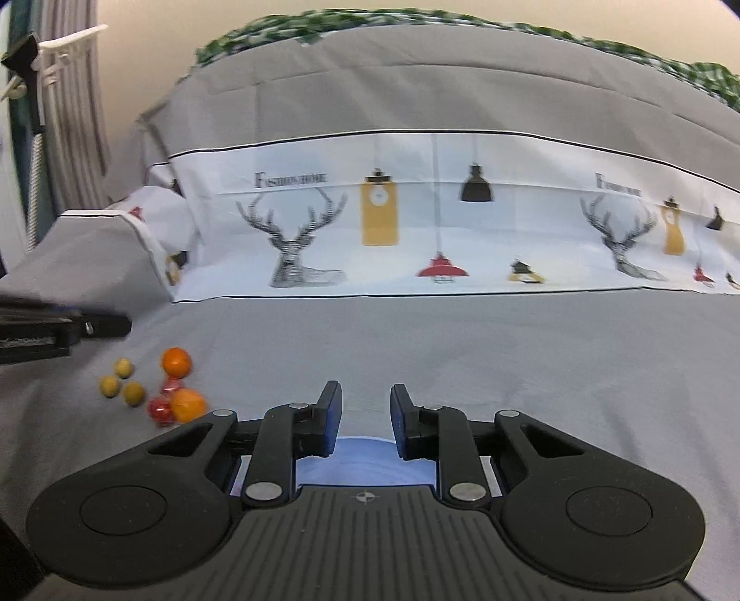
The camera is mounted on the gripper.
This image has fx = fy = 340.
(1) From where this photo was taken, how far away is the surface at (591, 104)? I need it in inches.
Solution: 18.1in
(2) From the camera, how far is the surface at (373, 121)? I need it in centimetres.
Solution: 53.5cm
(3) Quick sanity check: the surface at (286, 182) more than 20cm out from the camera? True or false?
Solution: true
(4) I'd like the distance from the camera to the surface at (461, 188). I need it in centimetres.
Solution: 55.4cm
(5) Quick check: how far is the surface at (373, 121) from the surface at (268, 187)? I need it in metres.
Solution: 0.223m
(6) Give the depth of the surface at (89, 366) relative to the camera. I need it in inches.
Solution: 13.9in
